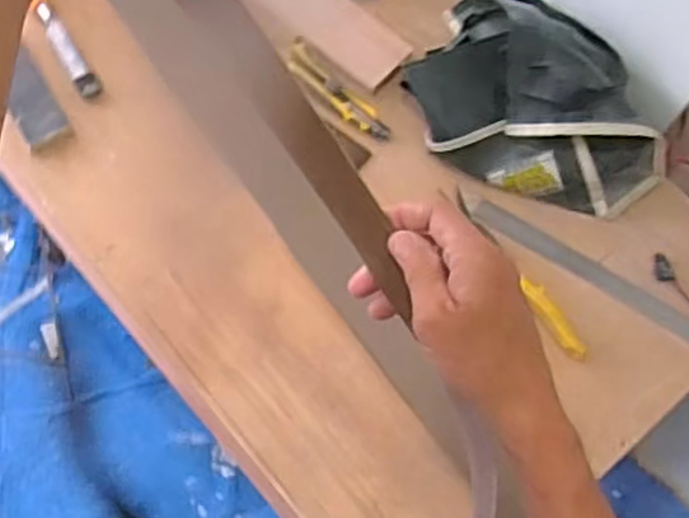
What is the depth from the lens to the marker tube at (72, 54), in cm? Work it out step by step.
Edges: (35, 2), (96, 98)
Real size parallel to the image plane ≈ 14.0 cm
Size in the image = √((96 − 35)² + (98 − 2)²) = 114 px
Focal length ≈ 800 px
Depth = focal length × real size ÷ size in the image = 800 × 14.0 ÷ 114 = 98.2 cm
